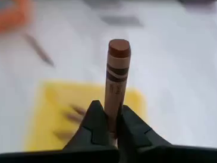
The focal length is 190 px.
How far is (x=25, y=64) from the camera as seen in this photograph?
1.252 feet

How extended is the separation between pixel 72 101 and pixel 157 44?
25.9 cm

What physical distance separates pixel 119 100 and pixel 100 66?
320 mm

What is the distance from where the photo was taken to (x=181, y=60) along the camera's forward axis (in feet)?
1.457

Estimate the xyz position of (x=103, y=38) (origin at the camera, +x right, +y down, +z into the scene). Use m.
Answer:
(-0.012, -0.102, 0.456)

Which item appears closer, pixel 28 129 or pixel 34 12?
pixel 28 129

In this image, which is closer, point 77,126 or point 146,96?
point 77,126

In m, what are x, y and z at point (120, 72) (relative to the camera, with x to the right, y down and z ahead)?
(0.005, -0.003, 0.077)

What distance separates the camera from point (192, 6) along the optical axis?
56.4 cm

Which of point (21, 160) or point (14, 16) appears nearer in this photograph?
point (21, 160)

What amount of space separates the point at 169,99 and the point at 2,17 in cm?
39.1

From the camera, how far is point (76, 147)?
60 mm

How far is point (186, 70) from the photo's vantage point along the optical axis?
427mm

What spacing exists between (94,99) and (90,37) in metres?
0.193

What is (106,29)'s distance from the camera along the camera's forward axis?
476 millimetres

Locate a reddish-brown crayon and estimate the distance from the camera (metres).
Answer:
(117,68), 0.076 metres

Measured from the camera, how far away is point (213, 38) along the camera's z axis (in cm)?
50.3

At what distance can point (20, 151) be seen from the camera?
0.283 m
